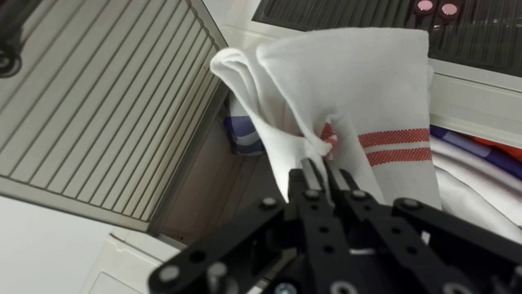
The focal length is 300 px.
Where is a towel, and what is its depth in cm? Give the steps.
Position in the image: (495, 185)
Edges: (471, 189), (488, 162)
Apparent size = sqrt((488 - 471)**2 + (189 - 162)**2) = 32 px
True size ~ 3.3 cm
Distance from the camera = focal length * true size / apparent size = 300 * 3.3 / 32 = 30.9 cm
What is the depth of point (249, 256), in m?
0.10
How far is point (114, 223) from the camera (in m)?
0.24
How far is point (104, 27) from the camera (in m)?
0.22
